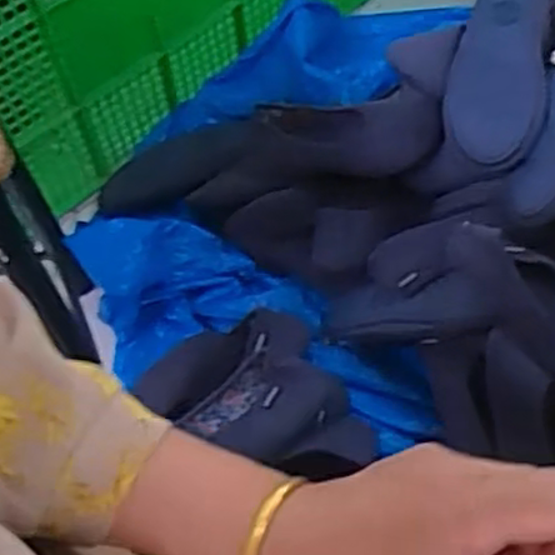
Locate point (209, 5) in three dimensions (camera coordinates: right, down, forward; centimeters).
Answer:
(-9.3, -37.3, 115.1)

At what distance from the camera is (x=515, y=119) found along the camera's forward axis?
0.834 m

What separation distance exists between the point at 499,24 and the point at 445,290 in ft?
0.953

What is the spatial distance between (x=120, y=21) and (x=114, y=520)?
85.6cm

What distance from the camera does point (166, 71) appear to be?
122.2cm

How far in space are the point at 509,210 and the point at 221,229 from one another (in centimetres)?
38.1

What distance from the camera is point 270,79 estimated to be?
1.191 meters

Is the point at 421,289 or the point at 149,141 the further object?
the point at 149,141

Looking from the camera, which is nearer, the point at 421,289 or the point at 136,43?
the point at 421,289

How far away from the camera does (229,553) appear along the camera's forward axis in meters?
0.316

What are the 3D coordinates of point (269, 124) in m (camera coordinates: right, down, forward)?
(-0.010, -0.193, 1.048)

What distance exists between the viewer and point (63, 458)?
1.056 ft

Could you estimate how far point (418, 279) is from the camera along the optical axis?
0.914 metres

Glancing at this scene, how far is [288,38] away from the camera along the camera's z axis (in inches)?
47.92

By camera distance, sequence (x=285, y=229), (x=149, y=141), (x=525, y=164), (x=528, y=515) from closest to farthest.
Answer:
(x=528, y=515)
(x=525, y=164)
(x=285, y=229)
(x=149, y=141)

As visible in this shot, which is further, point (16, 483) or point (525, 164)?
point (525, 164)

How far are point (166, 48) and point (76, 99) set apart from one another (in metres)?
0.146

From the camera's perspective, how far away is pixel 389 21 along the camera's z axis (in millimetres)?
1357

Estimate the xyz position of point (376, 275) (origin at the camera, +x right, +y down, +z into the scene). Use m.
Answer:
(0.117, -0.002, 0.963)

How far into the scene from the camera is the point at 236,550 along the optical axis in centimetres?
31.5

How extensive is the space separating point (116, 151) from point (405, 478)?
1.046 metres

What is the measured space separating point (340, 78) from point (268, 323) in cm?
45.6

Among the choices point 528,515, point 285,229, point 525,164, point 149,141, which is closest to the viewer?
point 528,515
